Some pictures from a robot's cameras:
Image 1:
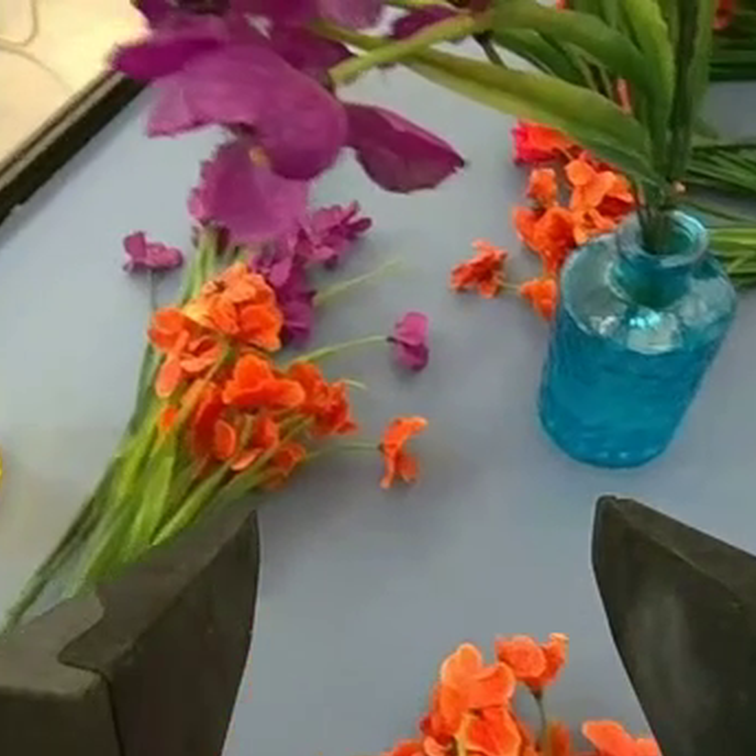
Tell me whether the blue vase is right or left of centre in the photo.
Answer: right
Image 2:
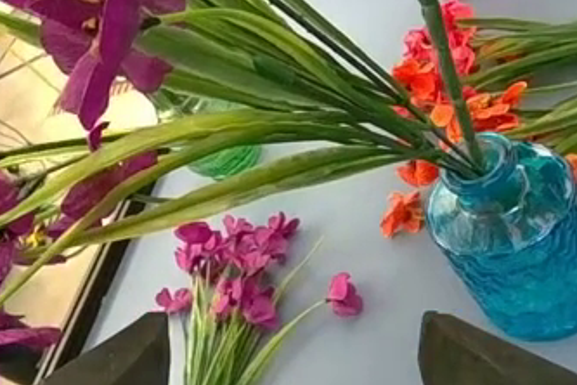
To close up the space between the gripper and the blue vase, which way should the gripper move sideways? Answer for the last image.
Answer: right
